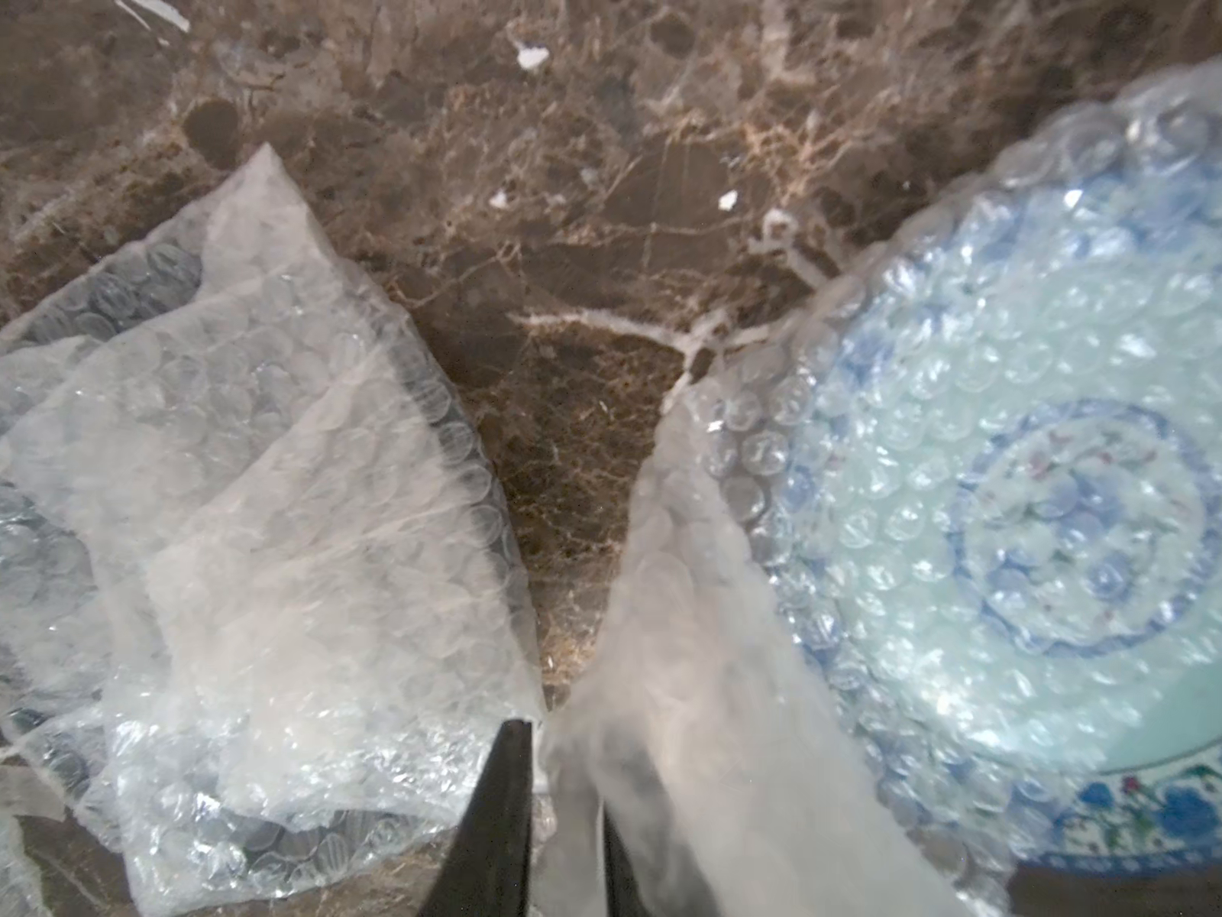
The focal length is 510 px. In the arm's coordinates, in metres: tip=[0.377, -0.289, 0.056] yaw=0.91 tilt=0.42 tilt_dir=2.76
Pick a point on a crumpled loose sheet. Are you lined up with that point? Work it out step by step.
Crumpled loose sheet: pixel (235, 516)
Going straight down, the gripper lands at: (584, 652)
Gap right in the image ~ -0.076 m
Gap up in the image ~ 0.037 m
Image right, in the arm's axes = (cos(yaw), sin(yaw)) = (cos(0.91), sin(0.91)) = (0.614, 0.790)
Image up, in the arm's axes = (-sin(yaw), cos(yaw)) = (-0.790, 0.614)
Move = gap right * image right + gap up * image up = -0.076 * (0.614, 0.790) + 0.037 * (-0.790, 0.614) = (-0.076, -0.037) m
Target = tip + move = (0.377, -0.289) + (-0.076, -0.037) = (0.301, -0.326) m
Distance to move = sqrt((-0.076)**2 + (-0.037)**2) = 0.085 m
Lined up (within 0.02 m)? 0.085 >= 0.02, so no
